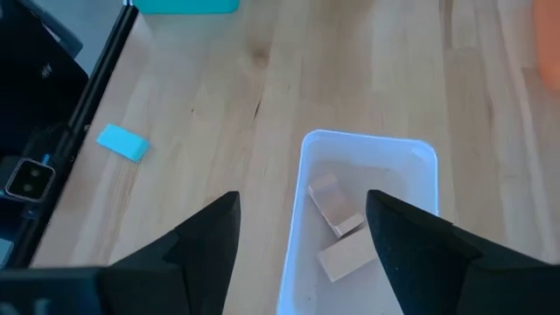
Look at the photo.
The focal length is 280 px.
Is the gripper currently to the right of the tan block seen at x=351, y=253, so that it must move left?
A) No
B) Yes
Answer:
A
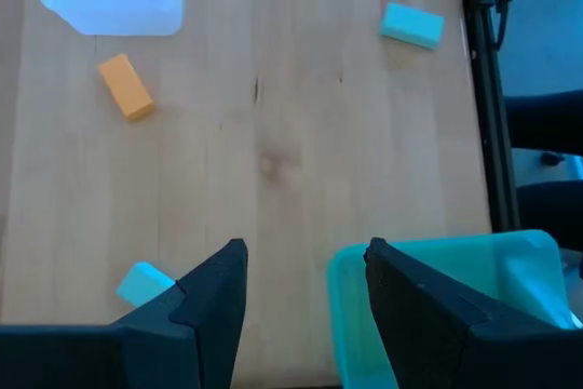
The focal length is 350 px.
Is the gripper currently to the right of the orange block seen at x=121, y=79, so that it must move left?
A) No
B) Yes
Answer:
B
